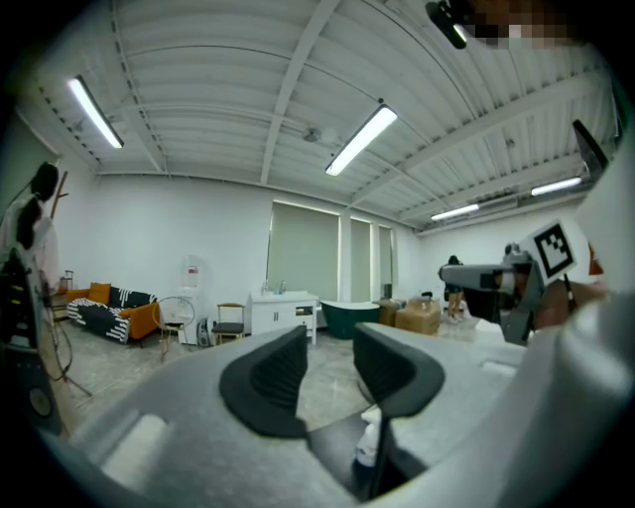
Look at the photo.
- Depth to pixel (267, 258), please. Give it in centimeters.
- About 257.0 cm from the camera.
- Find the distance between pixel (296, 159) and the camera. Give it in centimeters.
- Roughly 206.7 cm.
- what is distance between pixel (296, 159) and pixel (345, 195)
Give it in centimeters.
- roughly 142.7 cm
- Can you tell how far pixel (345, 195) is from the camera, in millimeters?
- I'd estimate 3167 mm.
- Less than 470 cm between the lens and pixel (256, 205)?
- Yes
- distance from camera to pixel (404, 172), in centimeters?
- 197.7 cm, roughly.
